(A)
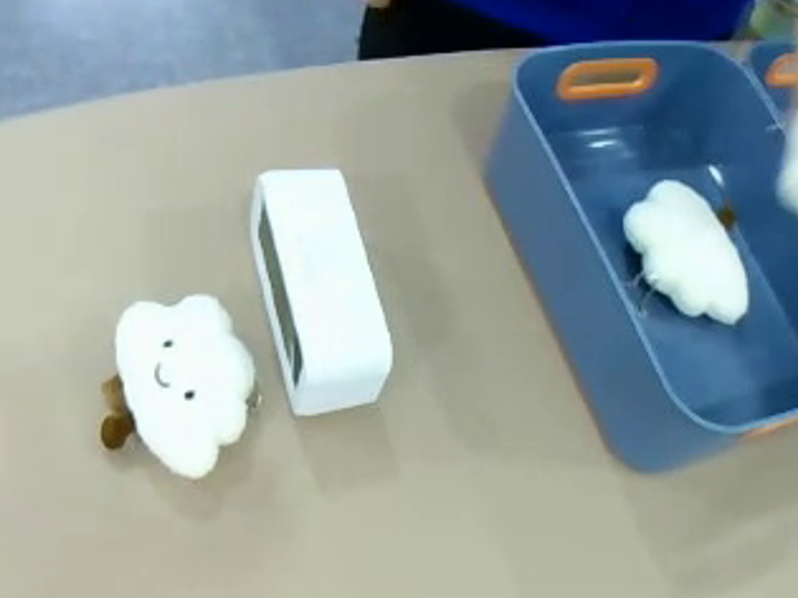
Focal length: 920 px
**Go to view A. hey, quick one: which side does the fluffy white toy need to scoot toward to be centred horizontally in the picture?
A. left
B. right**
A.

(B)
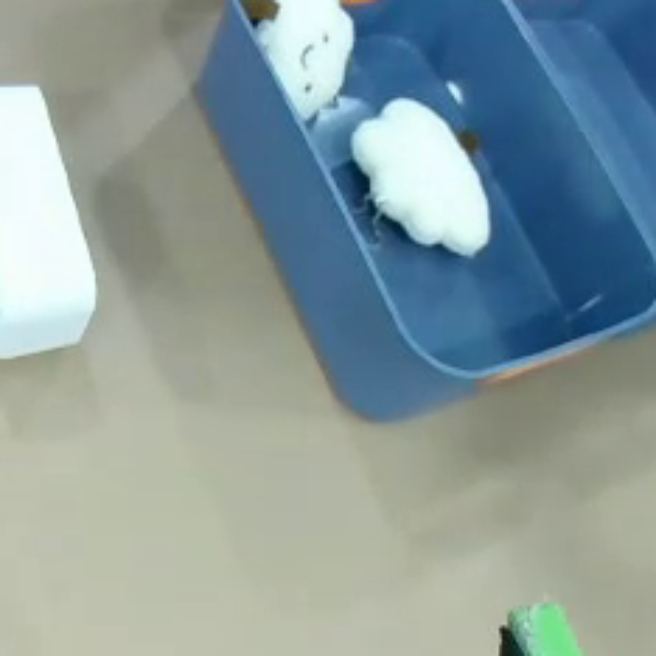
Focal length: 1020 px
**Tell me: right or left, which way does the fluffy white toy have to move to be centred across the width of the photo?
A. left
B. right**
A.

